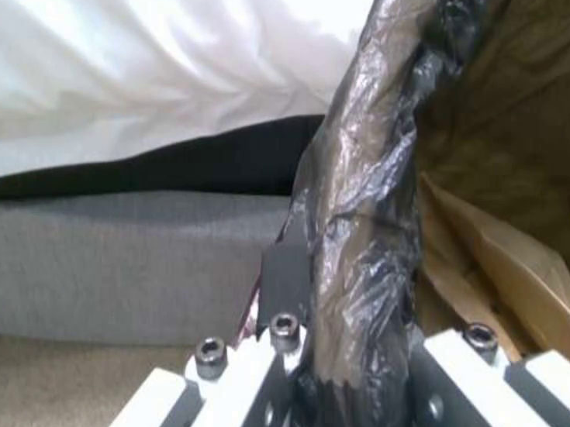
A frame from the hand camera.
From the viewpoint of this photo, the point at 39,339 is 49.6 centimeters away.
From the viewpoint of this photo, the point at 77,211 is 38.7 centimeters away.
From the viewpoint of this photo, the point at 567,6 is 15.9 centimeters away.
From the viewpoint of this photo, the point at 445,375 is 8.3 centimeters away.
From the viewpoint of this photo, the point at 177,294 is 45.0 centimeters away.
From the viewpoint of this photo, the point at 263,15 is 24.4 centimeters away.
